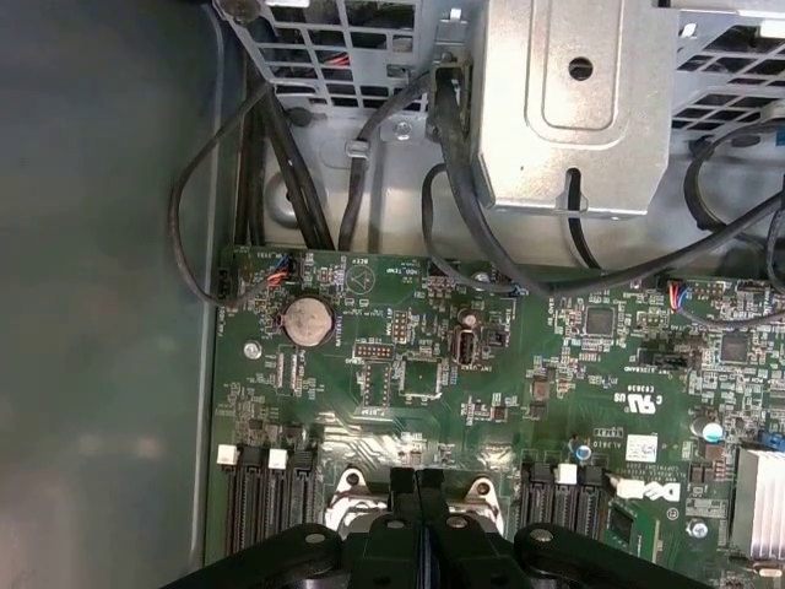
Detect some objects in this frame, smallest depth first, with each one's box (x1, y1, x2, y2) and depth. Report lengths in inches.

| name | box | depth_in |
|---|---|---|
| black cable | [567, 171, 601, 270] | 4.8 |
| black cable | [433, 75, 780, 297] | 5.4 |
| black cable | [339, 72, 429, 250] | 6.8 |
| black cable | [683, 121, 781, 248] | 7.5 |
| black memory slot | [289, 450, 315, 525] | 7.6 |
| black cable | [765, 177, 785, 294] | 7.6 |
| silver heat sink | [731, 449, 785, 560] | 7.7 |
| black cable | [421, 163, 515, 294] | 7.7 |
| black cable | [676, 307, 785, 330] | 7.9 |
| silver coin cell battery | [281, 296, 335, 347] | 7.9 |
| black memory slot | [575, 486, 601, 539] | 8.0 |
| black memory slot | [527, 482, 554, 524] | 8.0 |
| black memory slot | [552, 485, 578, 530] | 8.0 |
| black memory slot | [224, 468, 238, 556] | 8.1 |
| black memory slot | [516, 468, 530, 529] | 8.1 |
| green circuit board | [206, 247, 785, 587] | 8.2 |
| black cable | [261, 93, 335, 249] | 8.4 |
| black cable | [260, 99, 321, 249] | 8.5 |
| black cable | [248, 117, 266, 245] | 8.7 |

